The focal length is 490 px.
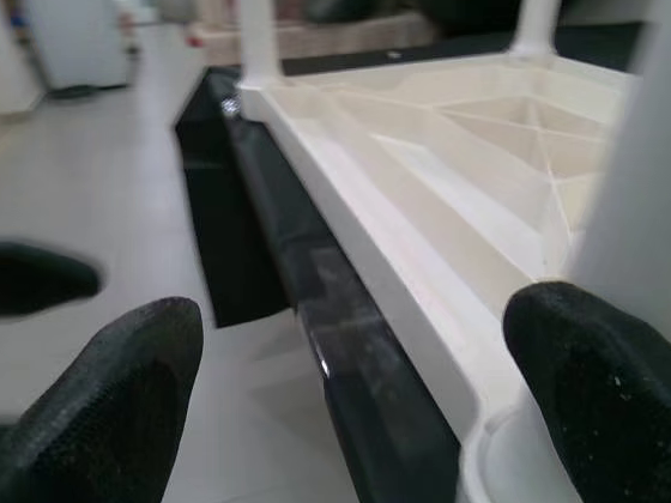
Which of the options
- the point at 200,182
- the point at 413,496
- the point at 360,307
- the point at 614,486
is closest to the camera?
the point at 614,486

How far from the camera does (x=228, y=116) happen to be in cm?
53.3

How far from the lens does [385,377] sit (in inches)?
8.77

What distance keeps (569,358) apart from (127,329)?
71 mm

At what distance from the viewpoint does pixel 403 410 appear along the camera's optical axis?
0.208m

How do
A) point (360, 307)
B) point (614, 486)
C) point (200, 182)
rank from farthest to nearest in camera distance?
point (200, 182) > point (360, 307) > point (614, 486)

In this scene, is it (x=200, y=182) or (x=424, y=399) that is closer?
(x=424, y=399)

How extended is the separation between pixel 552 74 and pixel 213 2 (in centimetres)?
78.4

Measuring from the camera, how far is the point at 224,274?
3.002 ft

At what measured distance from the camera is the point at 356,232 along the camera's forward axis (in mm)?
285

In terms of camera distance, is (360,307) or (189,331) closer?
(189,331)

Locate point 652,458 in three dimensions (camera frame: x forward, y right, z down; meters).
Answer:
(0.062, 0.040, 0.026)

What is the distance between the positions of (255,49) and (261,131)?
0.255ft

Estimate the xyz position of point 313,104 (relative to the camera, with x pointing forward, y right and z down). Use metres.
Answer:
(0.472, -0.021, -0.142)

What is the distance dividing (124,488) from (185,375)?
2.3 centimetres

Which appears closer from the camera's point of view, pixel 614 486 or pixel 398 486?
pixel 614 486

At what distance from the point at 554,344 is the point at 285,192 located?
0.314 metres

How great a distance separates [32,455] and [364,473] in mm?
151

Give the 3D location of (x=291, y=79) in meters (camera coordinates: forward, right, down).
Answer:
(0.493, -0.043, -0.174)

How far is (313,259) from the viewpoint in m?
0.304

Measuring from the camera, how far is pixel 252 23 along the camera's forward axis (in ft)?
1.522

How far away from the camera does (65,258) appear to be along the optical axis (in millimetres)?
192

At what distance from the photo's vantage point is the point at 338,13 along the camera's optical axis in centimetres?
102.0
